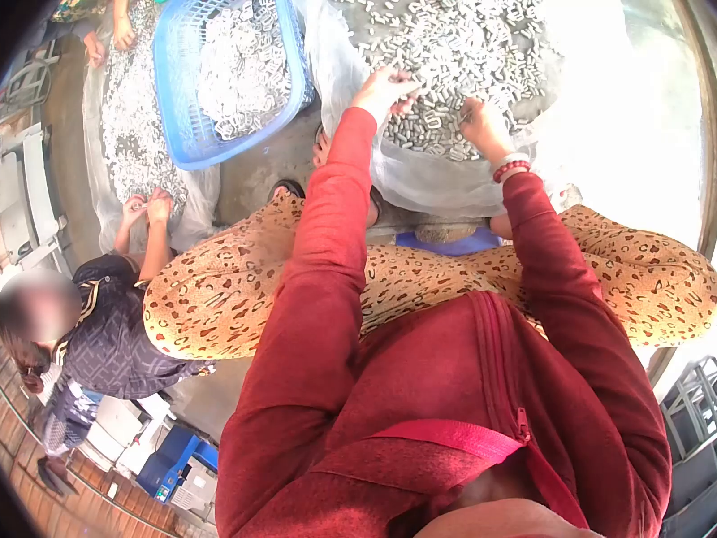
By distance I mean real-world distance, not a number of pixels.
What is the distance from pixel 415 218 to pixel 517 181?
0.267 m

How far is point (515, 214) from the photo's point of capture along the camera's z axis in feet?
0.999

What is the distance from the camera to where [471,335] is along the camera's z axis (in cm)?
20.3

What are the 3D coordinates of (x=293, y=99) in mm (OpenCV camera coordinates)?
(-99, -248, 341)

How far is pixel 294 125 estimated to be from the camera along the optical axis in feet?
1.677

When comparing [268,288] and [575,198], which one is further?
[575,198]

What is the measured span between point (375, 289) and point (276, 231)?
0.159 m

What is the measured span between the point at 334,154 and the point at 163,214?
589mm

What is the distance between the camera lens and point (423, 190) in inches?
17.39

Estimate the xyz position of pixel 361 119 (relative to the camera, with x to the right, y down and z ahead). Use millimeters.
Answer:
(0, -180, 299)

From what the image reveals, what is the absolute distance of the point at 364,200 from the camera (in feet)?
1.060

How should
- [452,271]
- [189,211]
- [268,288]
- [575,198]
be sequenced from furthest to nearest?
[189,211]
[575,198]
[452,271]
[268,288]

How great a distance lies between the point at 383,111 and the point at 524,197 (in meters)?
0.218

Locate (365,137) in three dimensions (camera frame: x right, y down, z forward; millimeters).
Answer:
(6, -164, 315)

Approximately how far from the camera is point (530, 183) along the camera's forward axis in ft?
0.934

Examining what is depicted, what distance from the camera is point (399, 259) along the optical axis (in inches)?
16.29

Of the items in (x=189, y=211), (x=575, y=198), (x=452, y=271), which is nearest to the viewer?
(x=452, y=271)

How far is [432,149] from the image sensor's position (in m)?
0.450

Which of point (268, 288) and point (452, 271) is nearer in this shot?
point (268, 288)

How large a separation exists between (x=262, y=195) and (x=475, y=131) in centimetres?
49.5

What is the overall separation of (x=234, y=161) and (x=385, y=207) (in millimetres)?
390

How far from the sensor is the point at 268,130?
1.245 ft
